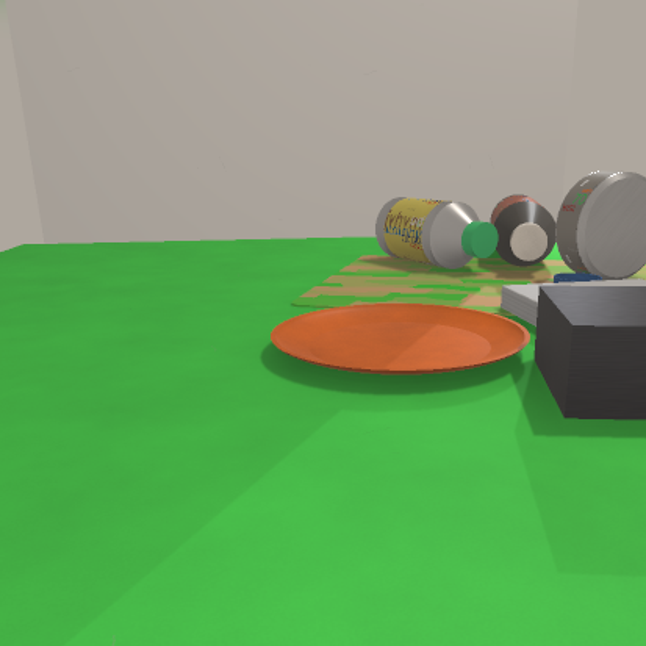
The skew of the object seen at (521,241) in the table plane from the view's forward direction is 13 degrees.
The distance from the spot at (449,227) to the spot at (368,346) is 246 mm.
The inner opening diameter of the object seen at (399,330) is 132 mm.
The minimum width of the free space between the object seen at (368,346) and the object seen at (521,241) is 163 mm.
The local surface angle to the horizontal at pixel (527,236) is 90 degrees.
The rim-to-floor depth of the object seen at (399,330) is 7 mm.
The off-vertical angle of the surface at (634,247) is 0 degrees.
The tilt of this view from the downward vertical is 76 degrees.
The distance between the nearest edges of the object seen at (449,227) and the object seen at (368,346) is 153 mm.
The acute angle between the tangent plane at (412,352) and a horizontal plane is 0 degrees.
